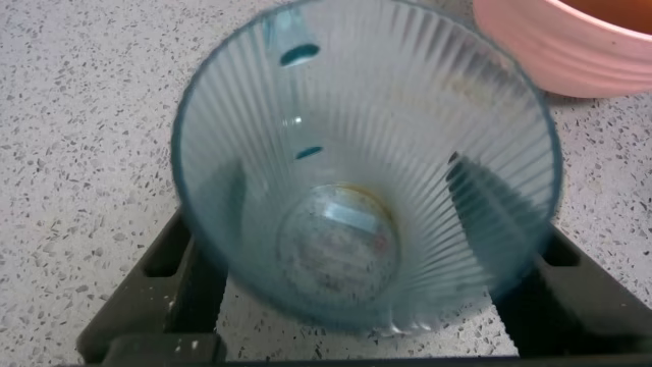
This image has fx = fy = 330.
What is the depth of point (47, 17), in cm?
24.2
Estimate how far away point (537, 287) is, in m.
0.074
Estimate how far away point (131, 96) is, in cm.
21.1
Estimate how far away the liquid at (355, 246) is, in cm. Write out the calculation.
Actual span ~ 5.7 cm
Opposite edges: (277, 240), (398, 250)
Apparent span = sqrt((398 - 277)**2 + (250 - 240)**2) = 121 px
Distance from the camera = focal length * actual span / apparent span = 330 * 5.7 / 121 = 15.5 cm
